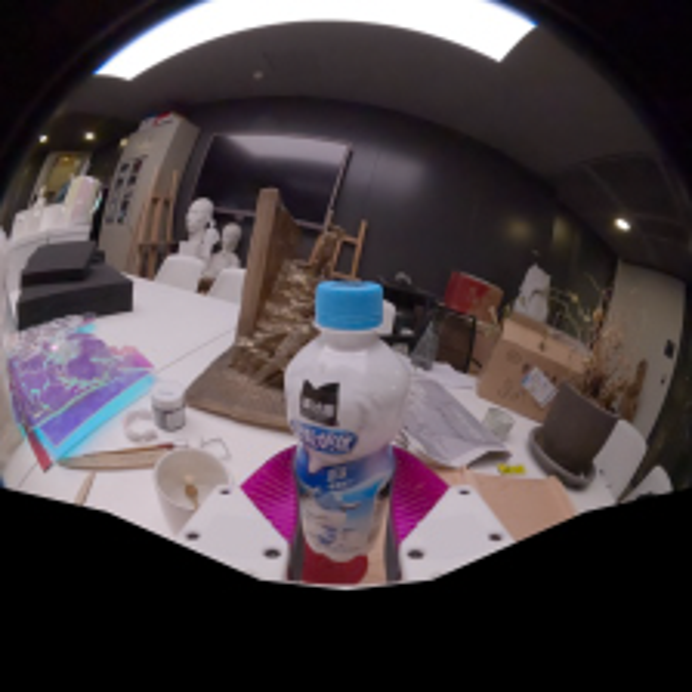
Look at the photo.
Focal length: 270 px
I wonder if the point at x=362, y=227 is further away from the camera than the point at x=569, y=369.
Yes.
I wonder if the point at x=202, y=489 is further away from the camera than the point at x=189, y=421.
No.
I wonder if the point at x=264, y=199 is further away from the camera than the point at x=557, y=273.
No.
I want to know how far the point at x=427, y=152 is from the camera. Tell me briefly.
Around 200.5 cm.
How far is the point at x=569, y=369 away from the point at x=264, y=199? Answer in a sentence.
I get 98.7 cm.
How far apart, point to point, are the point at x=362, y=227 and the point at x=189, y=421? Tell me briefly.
Approximately 219.6 cm.
